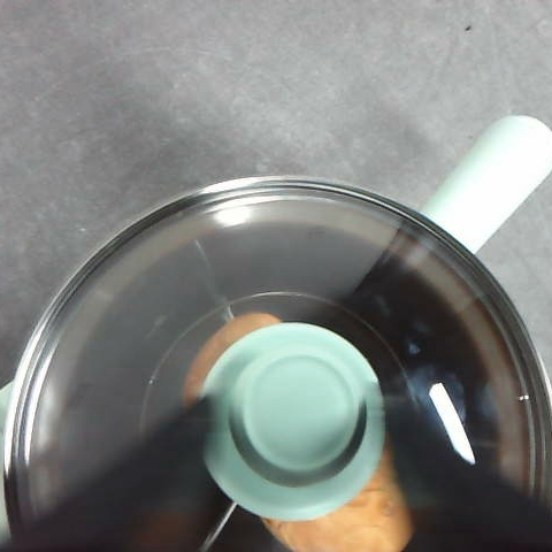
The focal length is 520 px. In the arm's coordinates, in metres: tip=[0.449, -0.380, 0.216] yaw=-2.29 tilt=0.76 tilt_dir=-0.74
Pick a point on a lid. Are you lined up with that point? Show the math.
Lid: pixel (332, 258)
Going straight down, the gripper lands at: (301, 401)
Offset right in the image ~ 0.012 m
Offset up in the image ~ 0.054 m
Image right, in the arm's axes = (cos(yaw), sin(yaw)) = (cos(-2.29), sin(-2.29)) = (-0.659, -0.752)
Image up, in the arm's axes = (-sin(yaw), cos(yaw)) = (0.752, -0.659)
Move = offset right * image right + offset up * image up = 0.012 * (-0.659, -0.752) + 0.054 * (0.752, -0.659) = (0.033, -0.045) m
New position = tip + move = (0.449, -0.380) + (0.033, -0.045) = (0.482, -0.425) m
Length of the move = sqrt(0.033**2 + (-0.045)**2) = 0.056 m
Lined up (within 0.02 m)? 0.056 >= 0.02, so no
